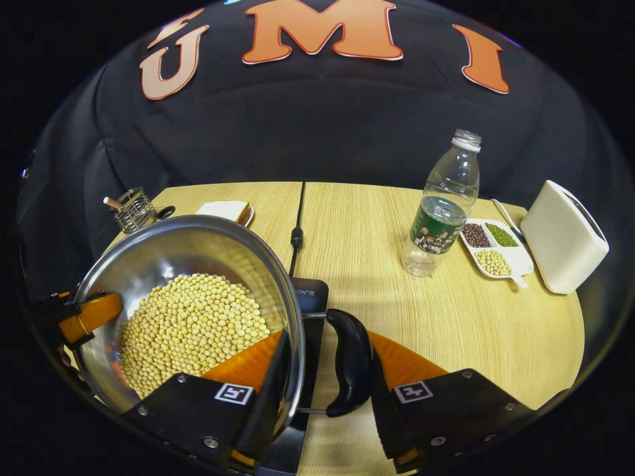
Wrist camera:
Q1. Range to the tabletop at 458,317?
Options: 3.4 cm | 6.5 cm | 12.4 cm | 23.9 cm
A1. 23.9 cm

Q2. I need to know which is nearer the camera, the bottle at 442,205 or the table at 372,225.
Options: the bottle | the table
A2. the bottle

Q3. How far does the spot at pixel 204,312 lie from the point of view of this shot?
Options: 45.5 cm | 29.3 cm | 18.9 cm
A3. 18.9 cm

